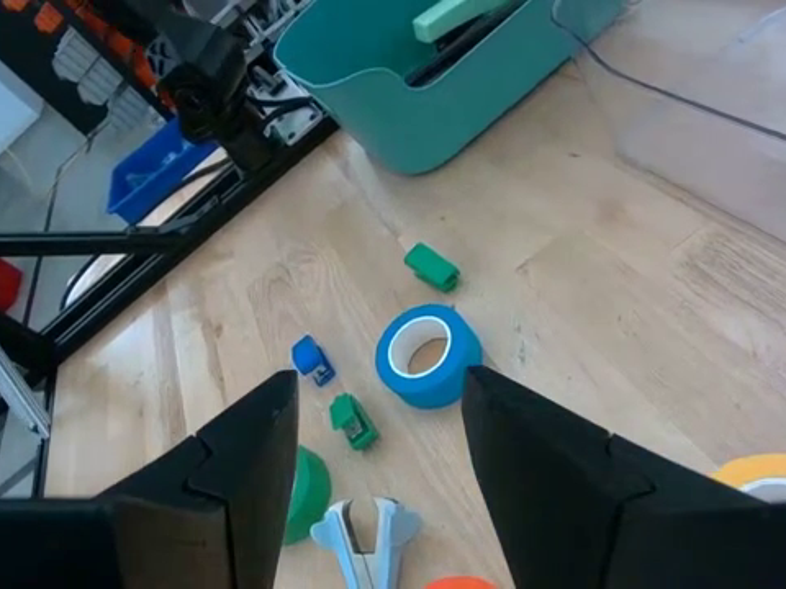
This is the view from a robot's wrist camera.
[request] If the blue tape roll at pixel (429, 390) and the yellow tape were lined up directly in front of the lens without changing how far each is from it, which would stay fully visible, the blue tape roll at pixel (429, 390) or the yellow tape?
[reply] The yellow tape
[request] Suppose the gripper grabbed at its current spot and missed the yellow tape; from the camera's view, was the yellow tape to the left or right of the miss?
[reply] Right
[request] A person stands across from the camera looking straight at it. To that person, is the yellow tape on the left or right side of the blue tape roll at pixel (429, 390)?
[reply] Left
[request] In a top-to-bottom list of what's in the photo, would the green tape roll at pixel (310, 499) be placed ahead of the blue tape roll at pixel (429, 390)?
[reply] No
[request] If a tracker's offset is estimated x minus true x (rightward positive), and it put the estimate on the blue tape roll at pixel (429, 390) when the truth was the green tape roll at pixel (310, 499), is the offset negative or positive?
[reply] Positive
